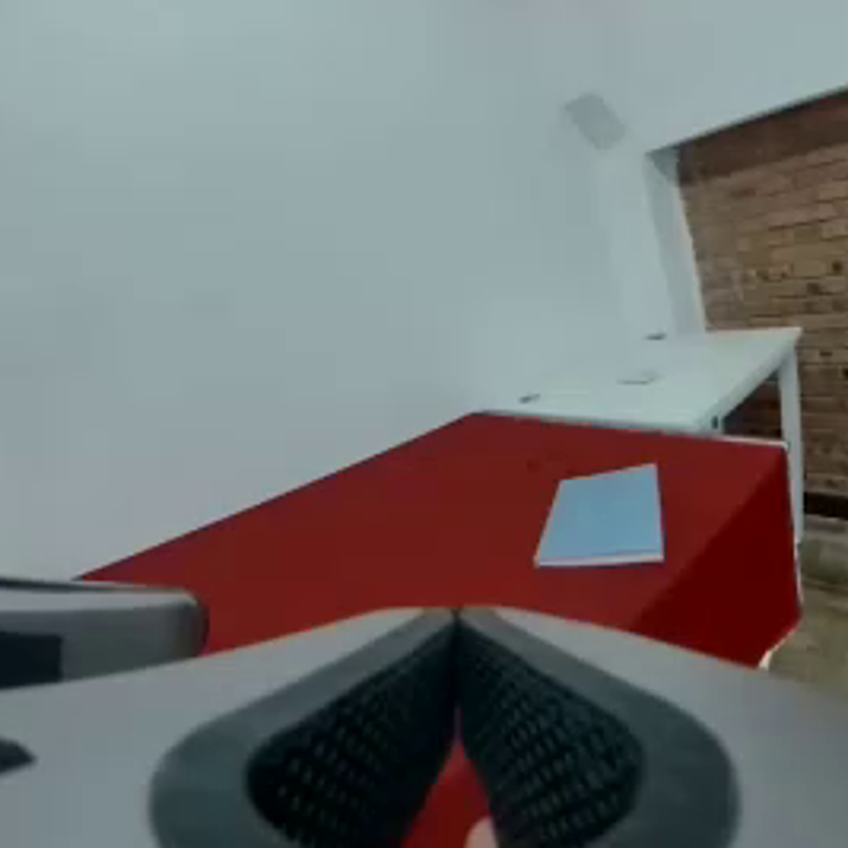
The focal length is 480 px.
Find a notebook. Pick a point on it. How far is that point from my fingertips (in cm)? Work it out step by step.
Where the fingertips would meet: pixel (419, 595), depth: about 10.7 cm
Notebook: pixel (605, 512), depth: about 61.7 cm
Forward = object depth - fingertip depth = 61.7 - 10.7 = 51.0 cm
Right of the fingertips: about 21.8 cm
Down from the fingertips: about 14.0 cm
Distance = sqrt(forward^2 + right^2 + down^2) = sqrt(51.0^2 + 21.8^2 + 14.0^2) = 57.2 cm
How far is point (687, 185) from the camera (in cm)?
164.5
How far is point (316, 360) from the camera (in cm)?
106.6
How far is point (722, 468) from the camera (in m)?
0.654
